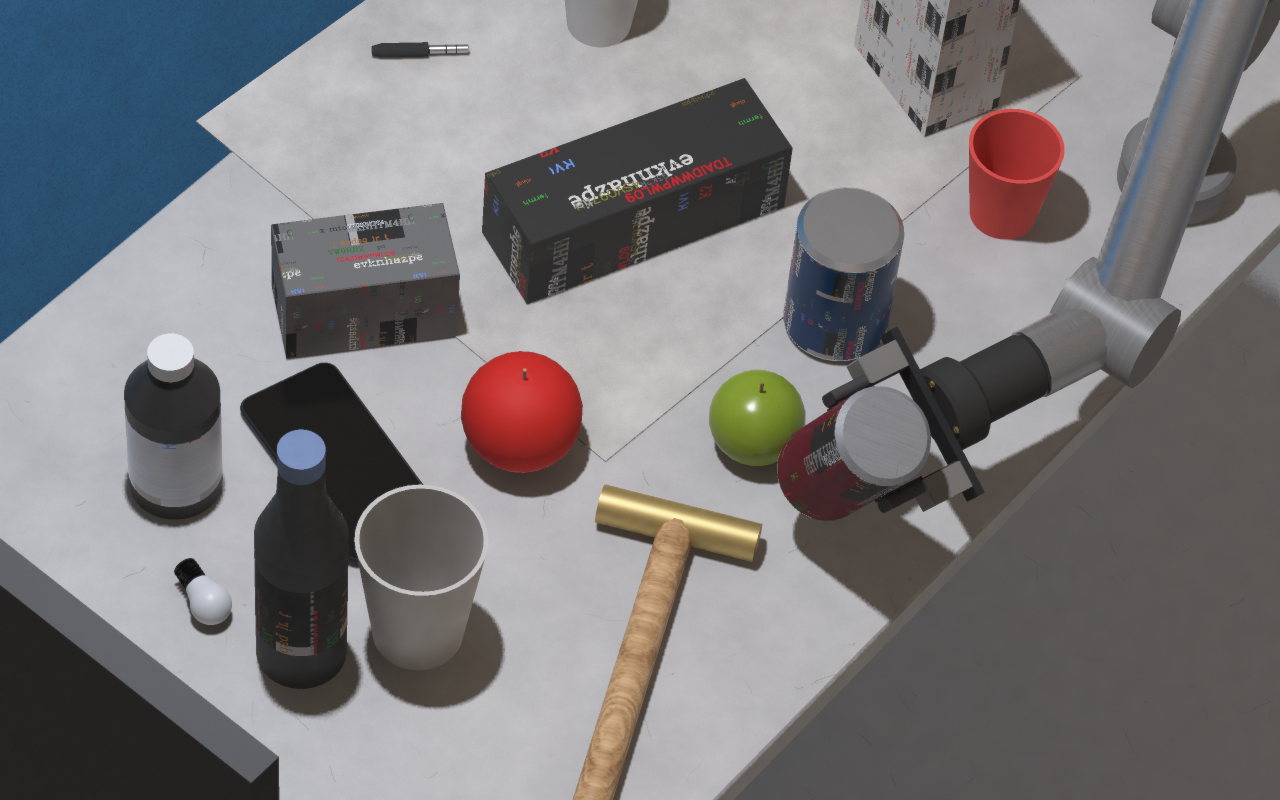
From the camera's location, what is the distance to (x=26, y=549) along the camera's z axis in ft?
9.335

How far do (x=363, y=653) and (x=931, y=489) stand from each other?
390mm

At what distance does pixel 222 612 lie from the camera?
9.197 ft

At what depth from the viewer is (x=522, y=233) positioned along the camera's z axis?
9.652 ft

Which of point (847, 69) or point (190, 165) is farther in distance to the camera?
point (190, 165)

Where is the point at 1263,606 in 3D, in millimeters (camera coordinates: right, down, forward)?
(590, 195, 4025)

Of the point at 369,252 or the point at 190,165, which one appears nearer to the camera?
the point at 369,252

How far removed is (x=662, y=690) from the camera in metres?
2.812

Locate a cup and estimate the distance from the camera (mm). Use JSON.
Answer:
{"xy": [1011, 170], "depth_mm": 3064}

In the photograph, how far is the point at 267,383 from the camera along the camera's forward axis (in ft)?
9.638

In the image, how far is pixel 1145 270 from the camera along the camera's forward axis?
9.337ft

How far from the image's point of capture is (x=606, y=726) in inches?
108.83

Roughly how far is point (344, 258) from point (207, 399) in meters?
0.176

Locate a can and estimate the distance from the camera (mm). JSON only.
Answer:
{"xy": [843, 273], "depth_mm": 2893}

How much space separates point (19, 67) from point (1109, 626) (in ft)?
4.001

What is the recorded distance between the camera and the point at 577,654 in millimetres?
2825

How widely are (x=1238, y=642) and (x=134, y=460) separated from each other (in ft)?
4.873

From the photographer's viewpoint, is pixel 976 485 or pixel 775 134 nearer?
pixel 976 485

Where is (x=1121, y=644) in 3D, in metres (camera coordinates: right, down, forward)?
(0.451, 0.229, 3.990)
